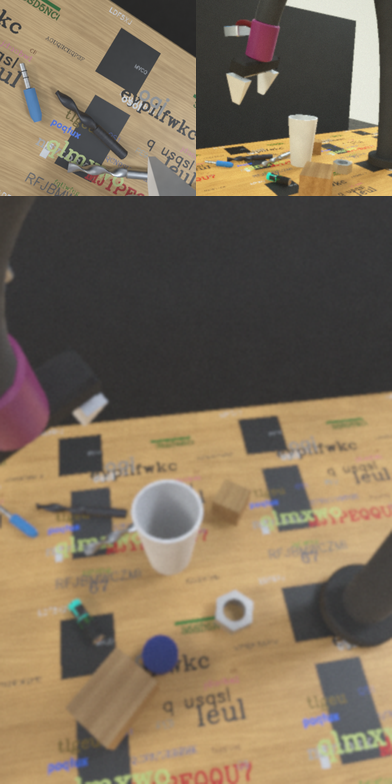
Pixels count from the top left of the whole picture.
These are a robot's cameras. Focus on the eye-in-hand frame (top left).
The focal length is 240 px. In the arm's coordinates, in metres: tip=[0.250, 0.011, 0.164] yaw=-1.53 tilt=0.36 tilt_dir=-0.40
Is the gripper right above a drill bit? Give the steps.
Drill bit: at (93, 126)
Where the gripper would land: (75, 128)
Offset right in the image: about 0.021 m
Offset up in the image: about 0.004 m
Image right, in the arm's axes = (cos(yaw), sin(yaw)) = (cos(-1.53), sin(-1.53)) = (0.041, -0.999)
Image up, in the arm's axes = (-sin(yaw), cos(yaw)) = (0.999, 0.041)
Move = offset right * image right + offset up * image up = 0.021 * (0.041, -0.999) + 0.004 * (0.999, 0.041) = (0.005, -0.021) m
New position = tip + move = (0.250, 0.011) + (0.005, -0.021) = (0.255, -0.010) m
Distance to move = sqrt(0.005^2 + (-0.021)^2) = 0.022 m
Lined up (within 0.02 m)? 0.022 >= 0.02, so no
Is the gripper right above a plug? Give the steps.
Plug: at (30, 96)
Where the gripper would land: (75, 128)
Offset right in the image: about -0.046 m
Offset up in the image: about 0.040 m
Image right, in the arm's axes = (cos(yaw), sin(yaw)) = (cos(-1.53), sin(-1.53)) = (0.041, -0.999)
Image up, in the arm's axes = (-sin(yaw), cos(yaw)) = (0.999, 0.041)
Move = offset right * image right + offset up * image up = -0.046 * (0.041, -0.999) + 0.040 * (0.999, 0.041) = (0.038, 0.048) m
New position = tip + move = (0.250, 0.011) + (0.038, 0.048) = (0.288, 0.059) m
Distance to move = sqrt(0.038^2 + 0.048^2) = 0.061 m
Lined up (within 0.02 m)? 0.061 >= 0.02, so no
